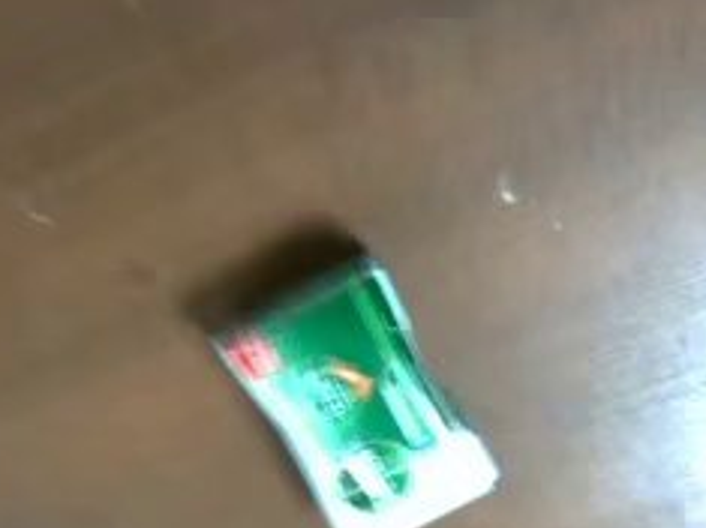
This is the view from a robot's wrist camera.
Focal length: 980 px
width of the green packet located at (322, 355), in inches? Probably around 1.9 inches.
